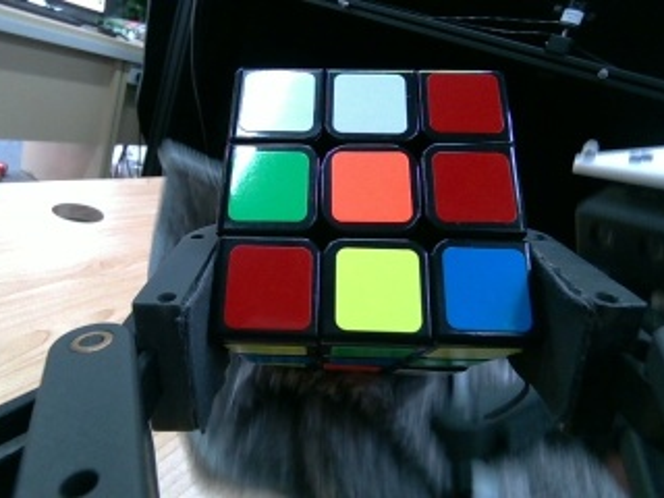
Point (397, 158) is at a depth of 0.094 metres.
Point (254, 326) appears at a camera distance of 0.084 metres.
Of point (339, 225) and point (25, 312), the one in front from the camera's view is point (339, 225).
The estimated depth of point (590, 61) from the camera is 1.032 metres.
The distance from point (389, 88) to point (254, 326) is 0.059 metres.
